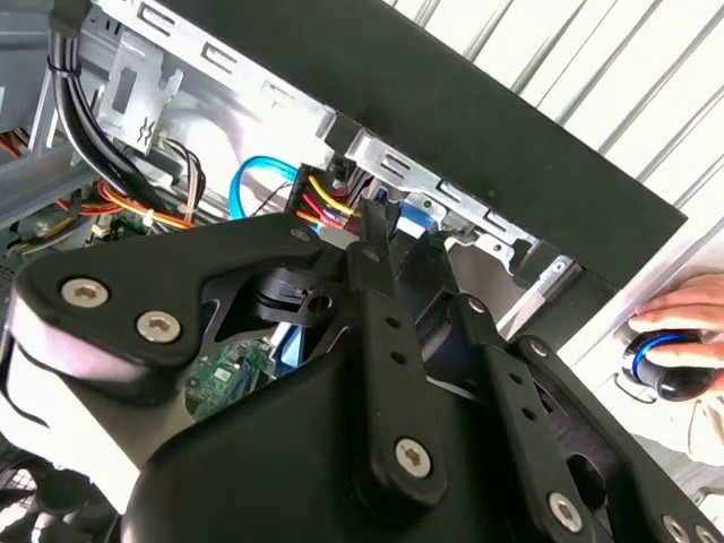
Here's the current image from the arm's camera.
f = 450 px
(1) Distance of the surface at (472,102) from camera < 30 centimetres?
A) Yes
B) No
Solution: A) Yes
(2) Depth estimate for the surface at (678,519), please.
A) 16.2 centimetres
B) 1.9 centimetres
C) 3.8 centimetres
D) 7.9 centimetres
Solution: D) 7.9 centimetres
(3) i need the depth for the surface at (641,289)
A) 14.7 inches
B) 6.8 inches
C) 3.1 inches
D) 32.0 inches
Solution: A) 14.7 inches
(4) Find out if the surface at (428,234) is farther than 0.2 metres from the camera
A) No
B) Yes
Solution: A) No
